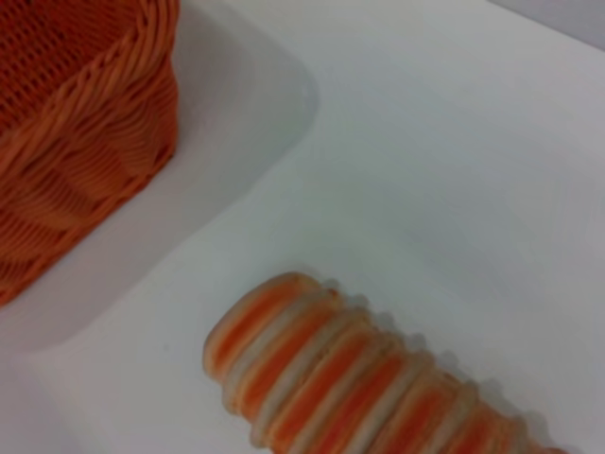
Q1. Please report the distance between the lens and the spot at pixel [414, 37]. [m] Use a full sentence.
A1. The z-distance from the camera to the spot at pixel [414, 37] is 0.294 meters.

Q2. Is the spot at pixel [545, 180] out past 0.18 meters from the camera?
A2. yes

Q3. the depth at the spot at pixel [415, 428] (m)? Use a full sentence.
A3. The camera sees the spot at pixel [415, 428] at a depth of 0.182 meters.

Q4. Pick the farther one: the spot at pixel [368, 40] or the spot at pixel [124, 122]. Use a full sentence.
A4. Of the two, the spot at pixel [368, 40] and the spot at pixel [124, 122], the farther is the spot at pixel [368, 40].

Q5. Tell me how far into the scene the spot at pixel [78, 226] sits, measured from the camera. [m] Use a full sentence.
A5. The distance between the lens and the spot at pixel [78, 226] is 0.267 meters.

